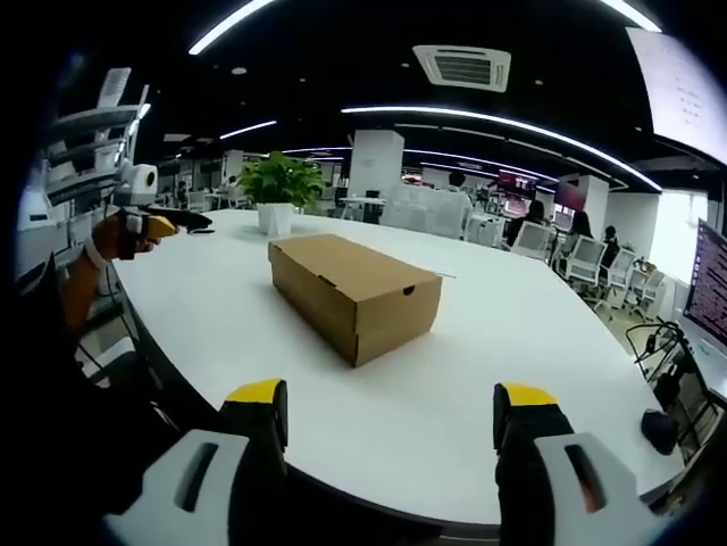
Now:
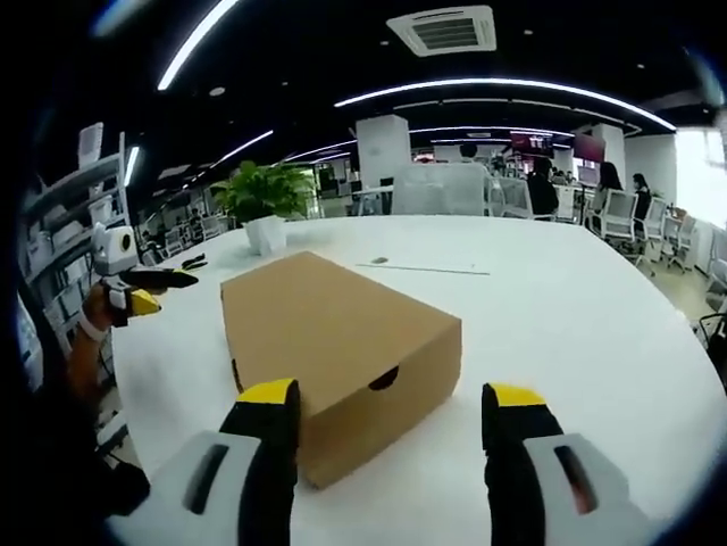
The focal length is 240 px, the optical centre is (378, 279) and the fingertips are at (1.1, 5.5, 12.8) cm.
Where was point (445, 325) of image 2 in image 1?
[432, 278]
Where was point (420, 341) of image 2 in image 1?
[418, 281]
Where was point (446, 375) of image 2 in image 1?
[430, 313]
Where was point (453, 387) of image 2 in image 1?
[431, 324]
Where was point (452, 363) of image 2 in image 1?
[433, 305]
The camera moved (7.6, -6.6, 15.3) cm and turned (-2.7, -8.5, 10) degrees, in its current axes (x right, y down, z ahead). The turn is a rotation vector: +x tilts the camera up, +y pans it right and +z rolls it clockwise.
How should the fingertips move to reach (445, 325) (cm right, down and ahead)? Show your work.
Same point in image 1: (432, 278)
Lens distortion: small
Corrected for the turn = (432, 278) rotated by (2.7, 8.5, -10) degrees = (469, 253)
Shift in y = 253 - 325 = -72 px
Pixels from centre = 253 - 279 = -26 px
Depth = (focal length × move down - pixels from centre × move ahead) / shift = (240 × (-6.6) - (-26) × 15.3) / (-72) = (-1584 - (-397.8)) / (-72) = -1186.2 / (-72) = 16.5 cm
Right of the camera ≈ 4.8 cm
Down from the camera ≈ 3.3 cm
From the fingertips = (right, down, depth) - fingertips = (4.8, 3.3, 16.5) - (1.1, 5.5, 12.8) = (3.7, -2.2, 3.7) cm
Is that point where the fingertips would close? no
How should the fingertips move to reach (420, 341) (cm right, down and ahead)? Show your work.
Same point in image 1: (418, 281)
Lens distortion: small
Corrected for the turn = (418, 281) rotated by (2.7, 8.5, -10) degrees = (454, 259)
Shift in y = 259 - 341 = -82 px
Pixels from centre = 259 - 279 = -20 px
Depth = (focal length × move down - pixels from centre × move ahead) / shift = (240 × (-6.6) - (-20) × 15.3) / (-82) = (-1584 - (-306)) / (-82) = -1278 / (-82) = 15.6 cm
Right of the camera ≈ 2.9 cm
Down from the camera ≈ 4.2 cm
From the fingertips = (right, down, depth) - fingertips = (2.9, 4.2, 15.6) - (1.1, 5.5, 12.8) = (1.8, -1.3, 2.8) cm
Is that point where the fingertips would close? no
